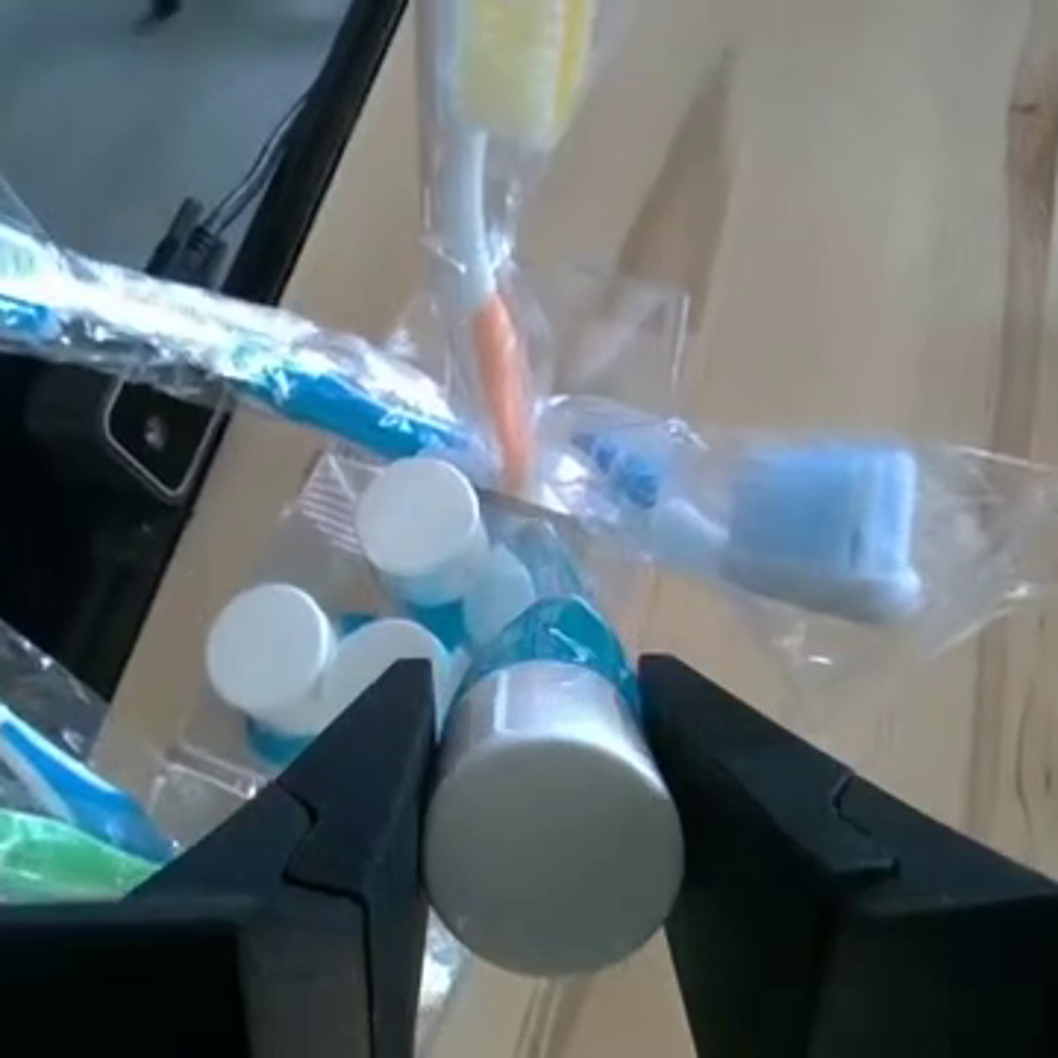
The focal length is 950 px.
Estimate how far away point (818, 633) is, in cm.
24.1
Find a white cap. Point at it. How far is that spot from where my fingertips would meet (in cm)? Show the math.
Where the fingertips would meet: pixel (542, 690), depth ≈ 10.9 cm
White cap: pixel (415, 515), depth ≈ 14.8 cm
Forward = object depth − fingertip depth = 14.8 − 10.9 = 3.9 cm
Right of the fingertips ≈ -1.6 cm
Down from the fingertips ≈ -2.0 cm
Total distance = √(forward² + right² + down²) = √(3.9² + (-1.6)² + (-2.0)²) = 4.7 cm
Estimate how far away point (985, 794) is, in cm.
22.1
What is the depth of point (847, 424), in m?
0.263
